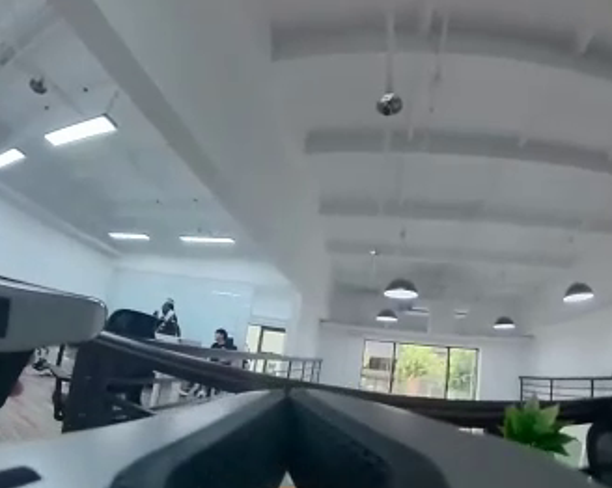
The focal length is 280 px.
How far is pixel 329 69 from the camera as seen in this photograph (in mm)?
2471

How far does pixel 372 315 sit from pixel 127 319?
5.799 meters

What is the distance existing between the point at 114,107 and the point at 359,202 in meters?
3.847

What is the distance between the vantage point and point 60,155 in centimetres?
384.0

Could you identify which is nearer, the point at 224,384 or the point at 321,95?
the point at 224,384

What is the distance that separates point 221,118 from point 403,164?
103.71 inches

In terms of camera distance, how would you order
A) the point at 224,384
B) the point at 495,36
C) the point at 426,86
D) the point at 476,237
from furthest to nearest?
the point at 476,237 > the point at 426,86 > the point at 495,36 > the point at 224,384

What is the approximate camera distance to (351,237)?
554.9 centimetres

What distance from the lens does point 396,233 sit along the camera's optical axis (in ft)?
16.728

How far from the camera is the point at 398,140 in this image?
3248 mm

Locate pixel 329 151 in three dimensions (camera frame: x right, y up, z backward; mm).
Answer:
(295, 1147, -3414)

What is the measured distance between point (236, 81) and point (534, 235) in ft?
16.944

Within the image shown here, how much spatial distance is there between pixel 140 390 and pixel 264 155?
2.119 metres

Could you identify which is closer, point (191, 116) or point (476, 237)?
point (191, 116)

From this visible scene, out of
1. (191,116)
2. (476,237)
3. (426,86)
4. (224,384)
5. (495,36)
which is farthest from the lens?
(476,237)

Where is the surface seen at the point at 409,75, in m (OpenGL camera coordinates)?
(0.989, 1.594, -2.385)

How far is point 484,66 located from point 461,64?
0.217m

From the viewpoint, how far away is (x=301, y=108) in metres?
2.977

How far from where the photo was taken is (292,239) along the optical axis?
12.130 feet

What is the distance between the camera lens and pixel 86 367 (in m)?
0.944

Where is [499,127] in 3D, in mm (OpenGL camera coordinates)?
(2185, 1321, -2747)

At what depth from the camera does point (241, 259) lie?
6.081m
